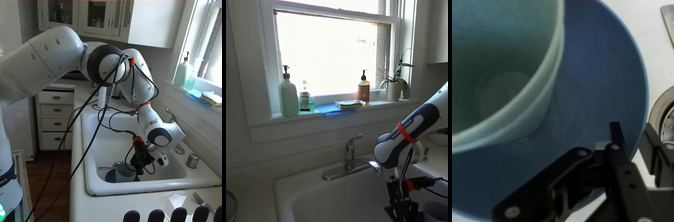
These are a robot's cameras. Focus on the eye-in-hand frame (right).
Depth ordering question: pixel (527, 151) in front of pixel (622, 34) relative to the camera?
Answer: No.
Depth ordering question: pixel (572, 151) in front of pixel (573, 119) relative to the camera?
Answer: Yes.
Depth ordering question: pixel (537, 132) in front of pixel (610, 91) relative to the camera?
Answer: No.
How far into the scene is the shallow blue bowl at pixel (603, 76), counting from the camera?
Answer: 0.20 meters.
